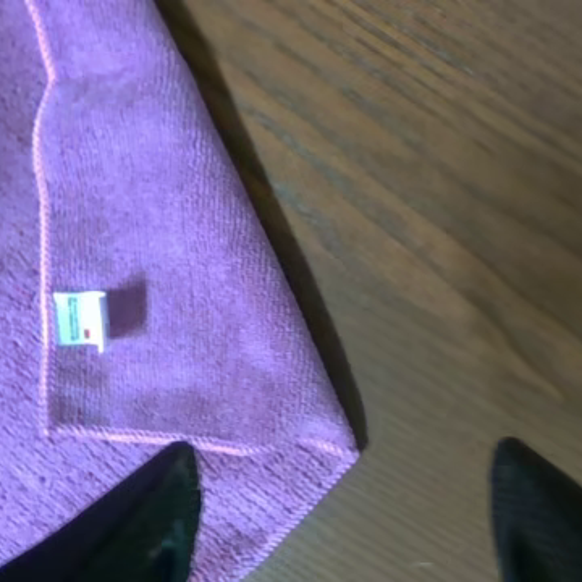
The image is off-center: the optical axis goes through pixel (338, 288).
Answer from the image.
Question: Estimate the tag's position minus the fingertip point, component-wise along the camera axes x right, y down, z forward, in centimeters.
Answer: (-10.4, -2.4, 11.8)

